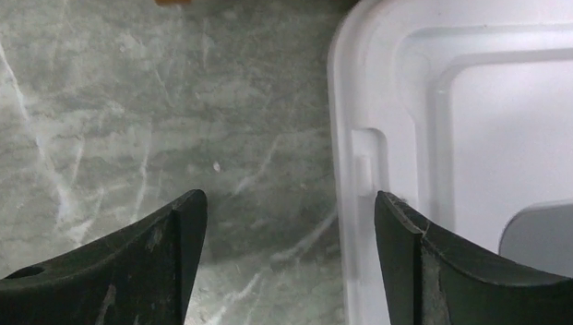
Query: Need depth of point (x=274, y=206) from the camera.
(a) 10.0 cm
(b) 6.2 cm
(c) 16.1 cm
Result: c
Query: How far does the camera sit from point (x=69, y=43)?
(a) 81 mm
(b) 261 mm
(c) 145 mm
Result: c
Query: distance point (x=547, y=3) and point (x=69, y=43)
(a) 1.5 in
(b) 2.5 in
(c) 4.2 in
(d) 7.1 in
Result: d
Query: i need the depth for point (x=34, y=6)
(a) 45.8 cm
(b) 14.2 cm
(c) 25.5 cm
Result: b
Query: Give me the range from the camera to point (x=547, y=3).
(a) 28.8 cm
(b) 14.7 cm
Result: b
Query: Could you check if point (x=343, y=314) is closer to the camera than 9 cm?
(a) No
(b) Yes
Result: a
